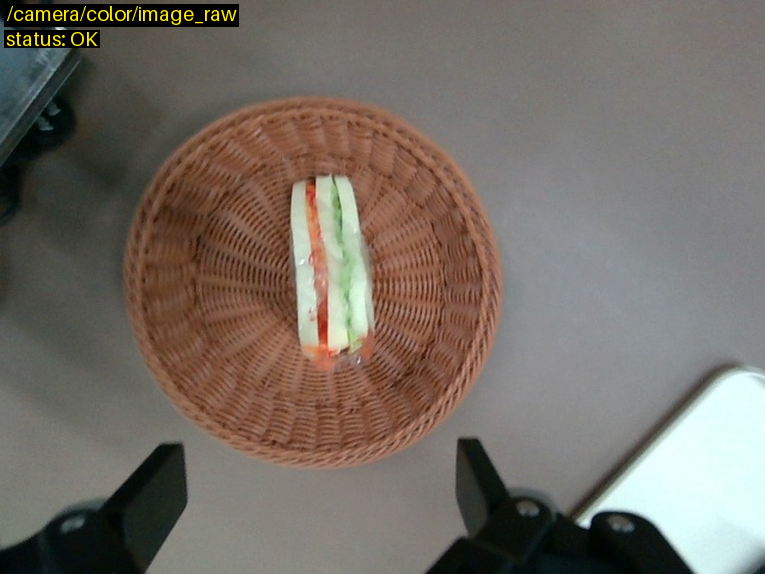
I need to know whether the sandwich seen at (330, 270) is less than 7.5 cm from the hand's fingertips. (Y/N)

N

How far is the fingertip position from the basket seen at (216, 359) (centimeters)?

26.7

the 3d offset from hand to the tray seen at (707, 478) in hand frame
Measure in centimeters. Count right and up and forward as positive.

(+32.5, -17.3, +25.7)

